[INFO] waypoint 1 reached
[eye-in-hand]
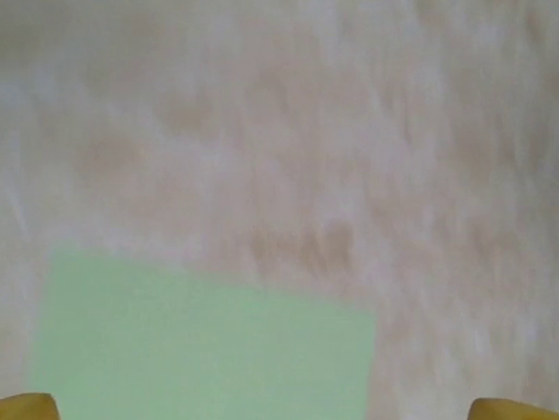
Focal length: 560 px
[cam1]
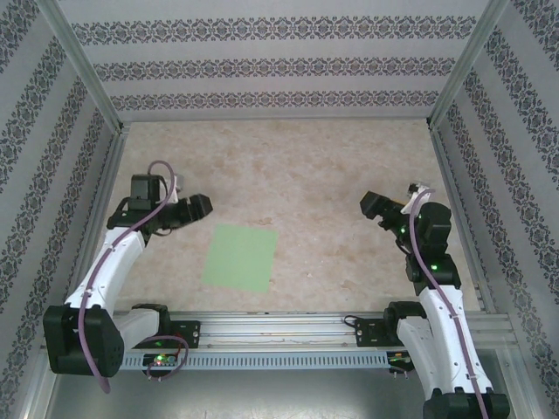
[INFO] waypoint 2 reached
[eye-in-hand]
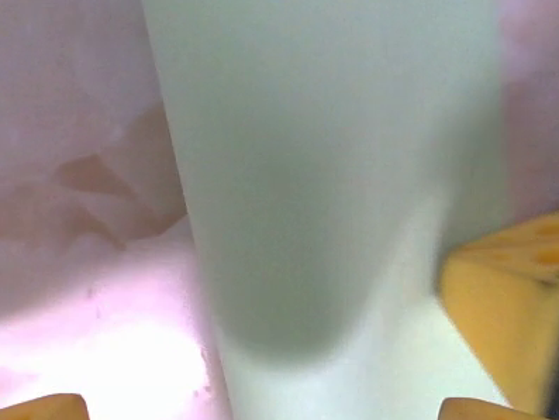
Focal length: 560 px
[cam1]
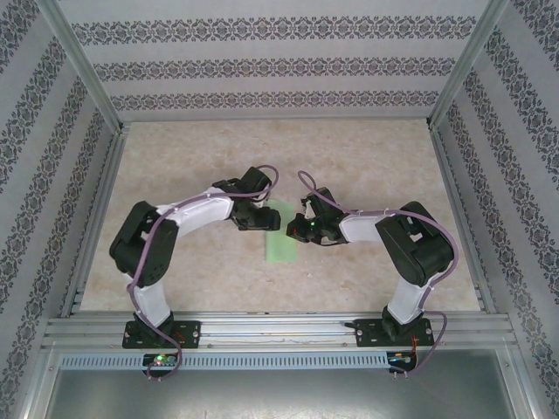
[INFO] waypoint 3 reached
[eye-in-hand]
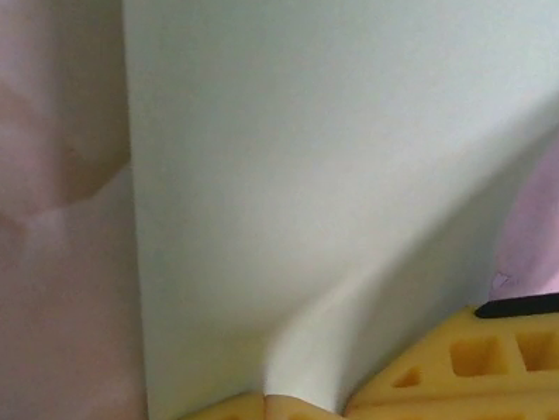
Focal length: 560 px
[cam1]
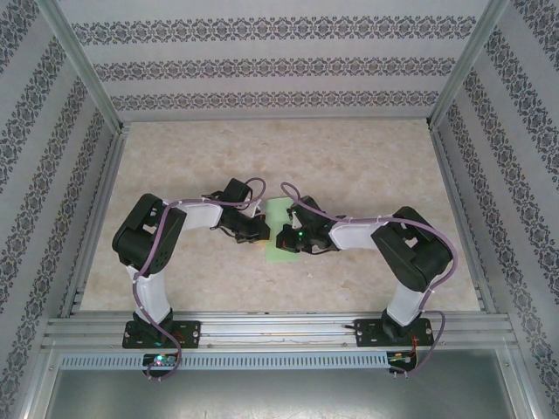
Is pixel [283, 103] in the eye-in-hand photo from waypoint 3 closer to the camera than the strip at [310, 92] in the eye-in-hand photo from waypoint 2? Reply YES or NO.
YES

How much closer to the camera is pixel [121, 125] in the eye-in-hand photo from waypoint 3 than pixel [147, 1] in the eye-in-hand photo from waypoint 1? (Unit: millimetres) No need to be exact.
197 mm

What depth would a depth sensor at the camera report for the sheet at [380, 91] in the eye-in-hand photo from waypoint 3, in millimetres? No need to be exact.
88 mm

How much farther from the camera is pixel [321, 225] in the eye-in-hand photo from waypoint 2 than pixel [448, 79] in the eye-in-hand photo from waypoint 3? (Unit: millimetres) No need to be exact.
31 mm

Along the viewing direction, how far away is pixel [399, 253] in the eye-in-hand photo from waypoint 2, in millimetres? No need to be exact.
142 mm

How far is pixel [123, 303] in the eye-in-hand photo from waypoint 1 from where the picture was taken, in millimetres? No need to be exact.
236 mm

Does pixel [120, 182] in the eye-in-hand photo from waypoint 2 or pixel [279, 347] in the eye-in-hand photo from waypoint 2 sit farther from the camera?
pixel [279, 347] in the eye-in-hand photo from waypoint 2

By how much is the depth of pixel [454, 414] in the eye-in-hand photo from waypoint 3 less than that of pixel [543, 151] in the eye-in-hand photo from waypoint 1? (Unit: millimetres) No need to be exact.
393 mm

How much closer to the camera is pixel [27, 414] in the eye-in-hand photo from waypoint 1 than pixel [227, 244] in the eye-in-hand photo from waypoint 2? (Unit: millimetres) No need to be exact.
44 mm

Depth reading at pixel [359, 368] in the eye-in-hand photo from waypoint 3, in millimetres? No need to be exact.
111 mm

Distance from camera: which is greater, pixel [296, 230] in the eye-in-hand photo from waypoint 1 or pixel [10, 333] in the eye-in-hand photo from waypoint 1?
pixel [296, 230] in the eye-in-hand photo from waypoint 1

